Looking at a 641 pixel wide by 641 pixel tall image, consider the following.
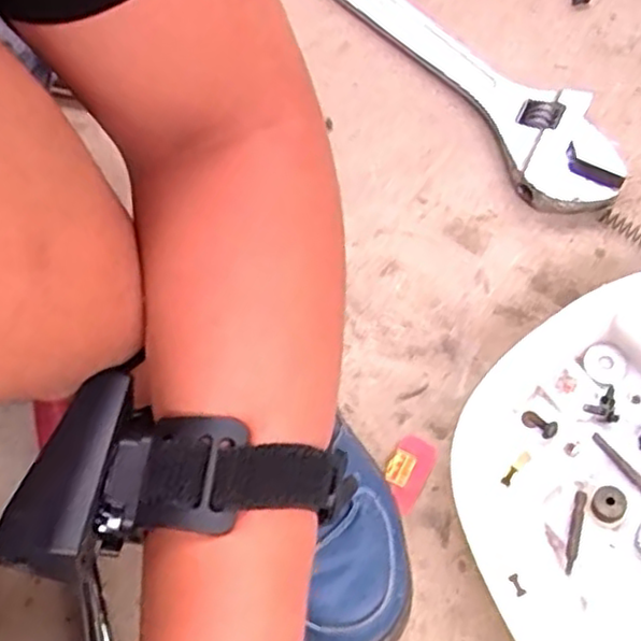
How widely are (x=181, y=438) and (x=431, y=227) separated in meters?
0.343

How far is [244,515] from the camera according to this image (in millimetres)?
229

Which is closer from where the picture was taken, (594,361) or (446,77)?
(594,361)

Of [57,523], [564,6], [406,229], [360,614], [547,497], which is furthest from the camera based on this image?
[564,6]

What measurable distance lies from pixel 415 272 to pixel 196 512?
13.00 inches

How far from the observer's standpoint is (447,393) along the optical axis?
1.602ft

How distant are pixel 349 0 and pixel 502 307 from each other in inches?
11.70

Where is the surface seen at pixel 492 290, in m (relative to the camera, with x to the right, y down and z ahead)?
(0.123, -0.021, 0.517)

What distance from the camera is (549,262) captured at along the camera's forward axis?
1.702ft

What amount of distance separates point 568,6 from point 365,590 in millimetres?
493

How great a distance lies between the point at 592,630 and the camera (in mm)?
411

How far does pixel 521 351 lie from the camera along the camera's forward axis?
0.448 meters

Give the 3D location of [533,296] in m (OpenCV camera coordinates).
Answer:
(0.152, -0.017, 0.514)

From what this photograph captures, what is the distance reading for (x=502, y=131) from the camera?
1.830ft

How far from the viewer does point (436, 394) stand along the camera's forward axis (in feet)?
1.606

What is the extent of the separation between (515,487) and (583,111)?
28.9 cm

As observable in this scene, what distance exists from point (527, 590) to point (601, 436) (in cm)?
11.0

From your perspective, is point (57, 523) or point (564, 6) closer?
point (57, 523)

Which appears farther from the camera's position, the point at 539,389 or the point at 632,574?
the point at 539,389

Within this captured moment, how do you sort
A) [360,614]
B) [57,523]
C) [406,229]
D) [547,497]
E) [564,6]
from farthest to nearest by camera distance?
[564,6], [406,229], [547,497], [360,614], [57,523]

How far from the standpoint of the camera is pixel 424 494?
1.531ft

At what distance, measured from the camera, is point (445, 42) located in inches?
22.30

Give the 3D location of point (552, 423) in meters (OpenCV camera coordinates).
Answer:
(0.148, 0.065, 0.462)
